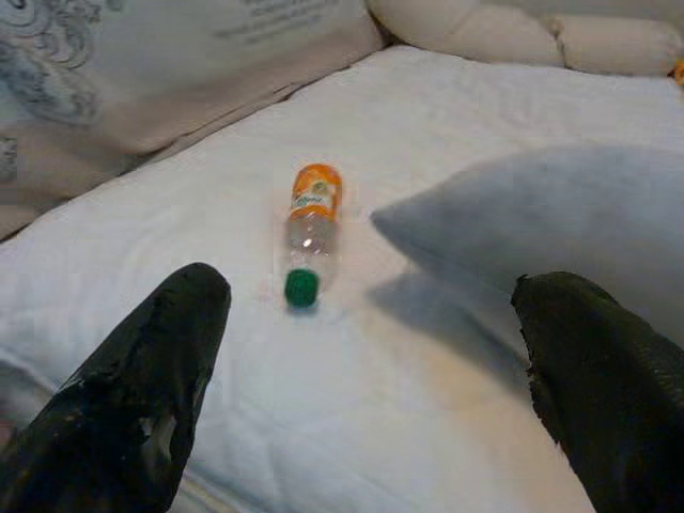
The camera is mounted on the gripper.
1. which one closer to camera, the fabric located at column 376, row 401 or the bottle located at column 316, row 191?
The fabric
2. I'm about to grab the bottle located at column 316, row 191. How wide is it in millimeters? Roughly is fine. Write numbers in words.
Forty-nine millimetres
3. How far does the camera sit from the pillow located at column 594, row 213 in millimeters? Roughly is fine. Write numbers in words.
Two hundred sixty-eight millimetres
